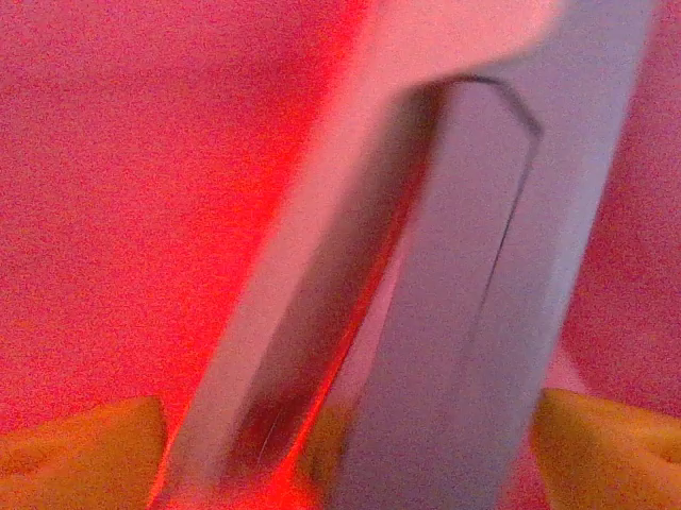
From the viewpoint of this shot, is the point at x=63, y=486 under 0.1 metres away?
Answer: Yes.
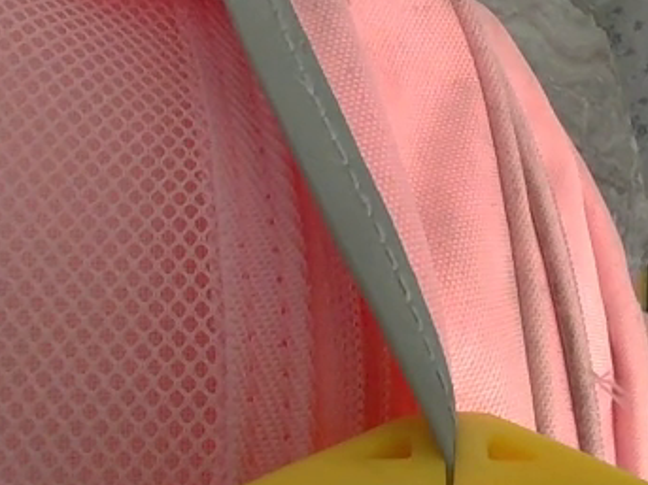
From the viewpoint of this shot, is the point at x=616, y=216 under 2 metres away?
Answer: Yes.
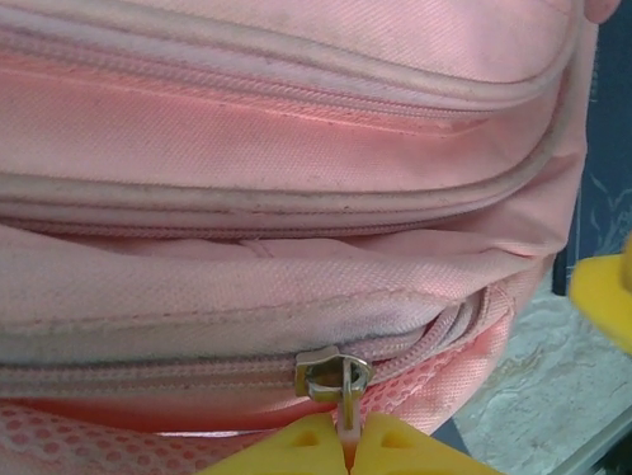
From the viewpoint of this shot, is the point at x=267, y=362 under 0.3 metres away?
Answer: Yes.
